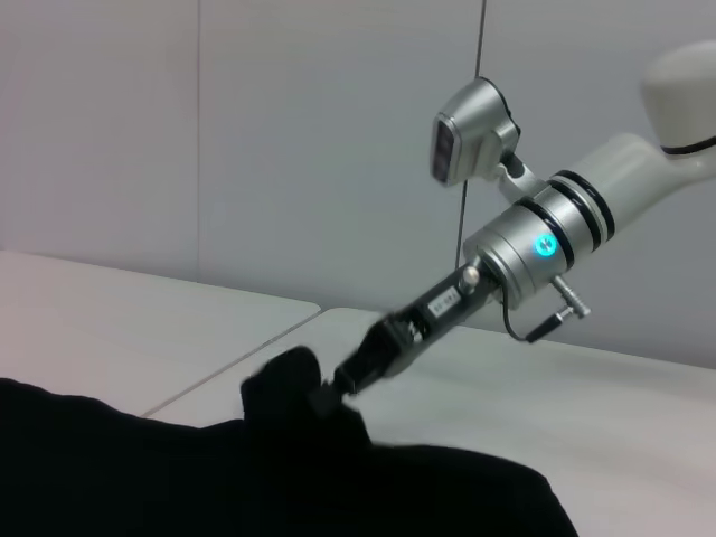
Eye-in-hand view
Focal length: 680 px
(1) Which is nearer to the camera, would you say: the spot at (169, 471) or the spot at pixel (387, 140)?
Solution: The spot at (169, 471).
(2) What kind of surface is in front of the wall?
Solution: A smooth white tabletop
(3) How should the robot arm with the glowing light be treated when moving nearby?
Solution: Keep clear of it and avoid bumping its attached camera or snagging its cable.
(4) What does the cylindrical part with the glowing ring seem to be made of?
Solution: It seems to be made of silvery metal.
